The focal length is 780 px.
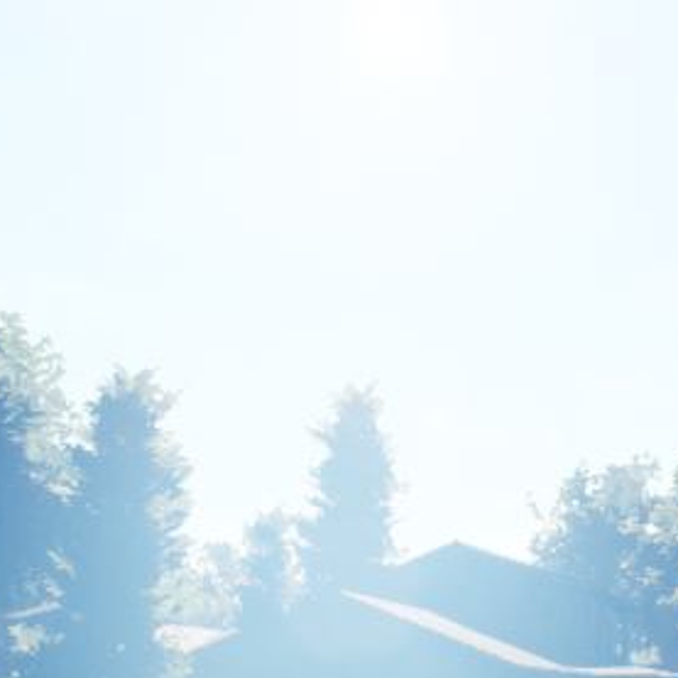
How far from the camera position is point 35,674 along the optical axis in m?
26.7

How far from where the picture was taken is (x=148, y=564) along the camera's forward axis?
28759mm

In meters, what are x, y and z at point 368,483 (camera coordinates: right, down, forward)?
(2.24, 11.27, 56.83)

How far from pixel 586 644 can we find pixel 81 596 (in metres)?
21.3

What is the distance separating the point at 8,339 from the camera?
5944cm

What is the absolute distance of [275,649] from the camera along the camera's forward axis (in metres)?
26.6

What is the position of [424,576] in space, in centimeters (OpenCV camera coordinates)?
(407, 1149, 3535)

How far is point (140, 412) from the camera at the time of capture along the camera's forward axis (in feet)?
104

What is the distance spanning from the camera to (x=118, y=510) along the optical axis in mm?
29422

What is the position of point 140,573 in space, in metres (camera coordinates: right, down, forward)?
(-7.79, 9.55, 29.91)

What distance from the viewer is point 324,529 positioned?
2112 inches

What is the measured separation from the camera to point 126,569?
2931cm

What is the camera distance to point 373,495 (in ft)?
191
